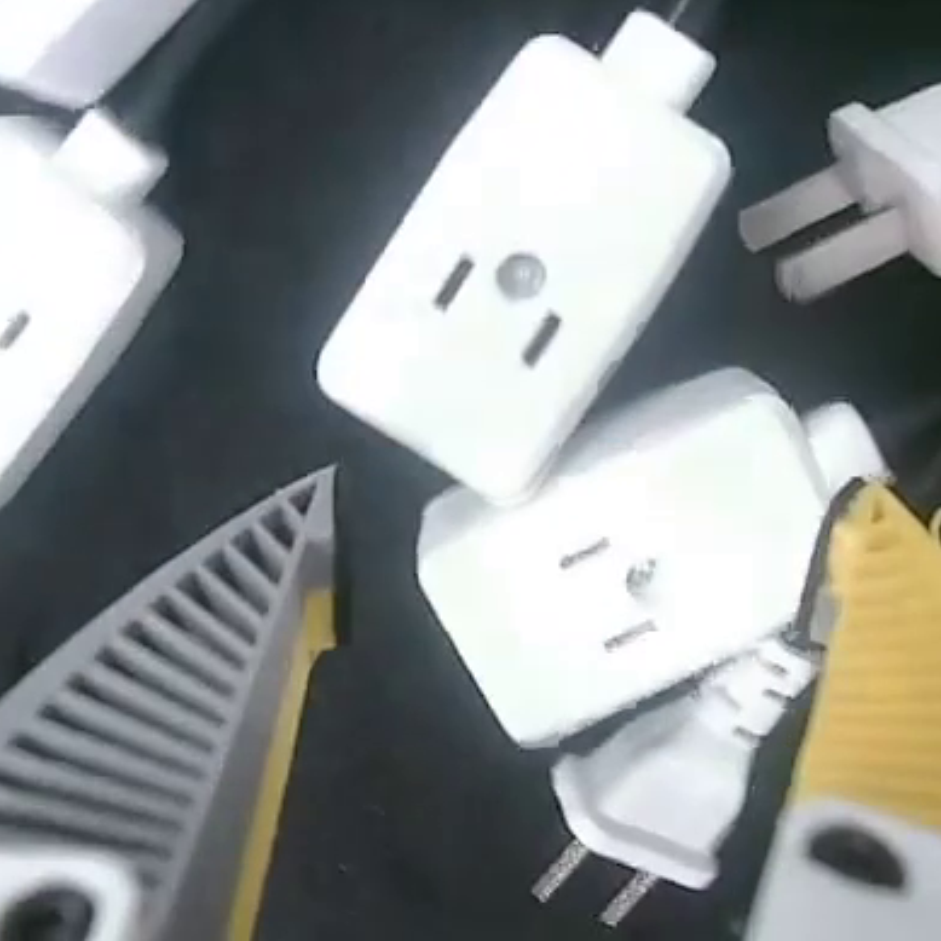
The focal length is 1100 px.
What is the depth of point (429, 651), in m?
0.155
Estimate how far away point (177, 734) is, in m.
0.088
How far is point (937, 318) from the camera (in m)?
0.136
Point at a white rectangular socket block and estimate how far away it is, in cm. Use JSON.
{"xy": [661, 552], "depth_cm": 12.6}
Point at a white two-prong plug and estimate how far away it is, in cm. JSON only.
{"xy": [934, 168], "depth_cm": 11.2}
